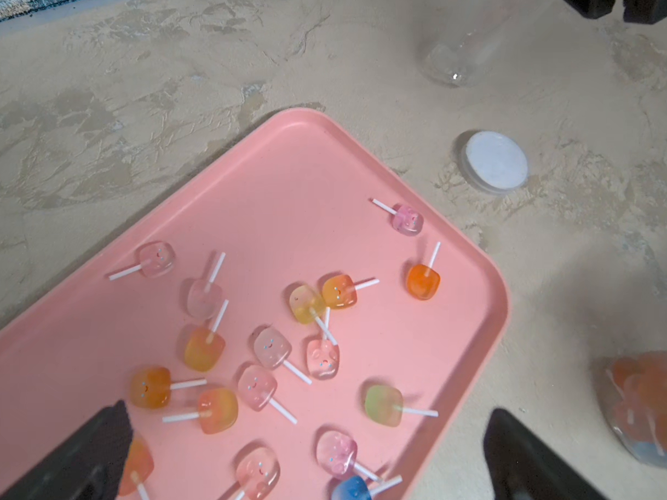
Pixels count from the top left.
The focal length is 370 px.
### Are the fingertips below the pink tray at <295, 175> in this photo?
Yes.

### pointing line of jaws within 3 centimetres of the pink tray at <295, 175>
Yes.

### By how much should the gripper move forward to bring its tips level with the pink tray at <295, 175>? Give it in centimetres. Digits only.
20.4

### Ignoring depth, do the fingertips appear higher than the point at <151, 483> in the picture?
Yes.

